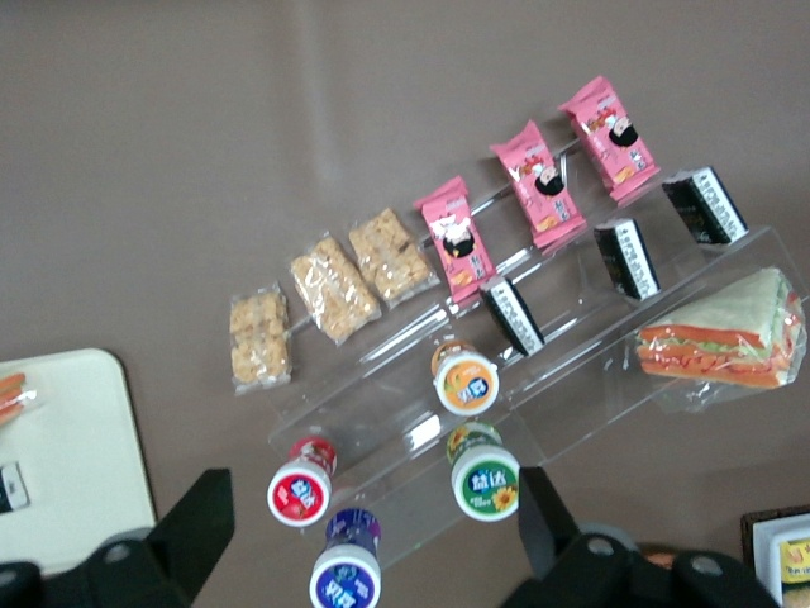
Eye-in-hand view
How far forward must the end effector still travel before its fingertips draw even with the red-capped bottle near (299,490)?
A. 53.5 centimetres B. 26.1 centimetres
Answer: B
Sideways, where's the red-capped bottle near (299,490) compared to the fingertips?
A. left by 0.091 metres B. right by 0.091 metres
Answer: A
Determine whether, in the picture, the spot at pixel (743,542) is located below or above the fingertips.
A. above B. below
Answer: B
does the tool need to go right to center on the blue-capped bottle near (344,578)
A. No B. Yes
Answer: A
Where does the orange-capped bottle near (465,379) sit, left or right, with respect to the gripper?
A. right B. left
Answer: A
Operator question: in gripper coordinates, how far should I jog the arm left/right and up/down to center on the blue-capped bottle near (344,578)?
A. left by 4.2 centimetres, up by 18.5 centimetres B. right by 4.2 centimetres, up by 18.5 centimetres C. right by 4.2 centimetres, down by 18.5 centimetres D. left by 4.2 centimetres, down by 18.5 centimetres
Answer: D
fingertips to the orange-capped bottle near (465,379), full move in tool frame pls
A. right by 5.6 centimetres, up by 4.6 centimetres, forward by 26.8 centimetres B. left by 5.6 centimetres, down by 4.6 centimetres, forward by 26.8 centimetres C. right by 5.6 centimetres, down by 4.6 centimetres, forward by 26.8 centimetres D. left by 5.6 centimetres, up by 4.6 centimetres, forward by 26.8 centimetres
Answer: C
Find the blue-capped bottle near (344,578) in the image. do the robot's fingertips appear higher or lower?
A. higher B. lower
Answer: A
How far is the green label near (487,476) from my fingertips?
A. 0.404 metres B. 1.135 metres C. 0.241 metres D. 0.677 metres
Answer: C
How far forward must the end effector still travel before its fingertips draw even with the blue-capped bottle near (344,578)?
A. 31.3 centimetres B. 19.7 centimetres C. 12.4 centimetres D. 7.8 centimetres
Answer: B
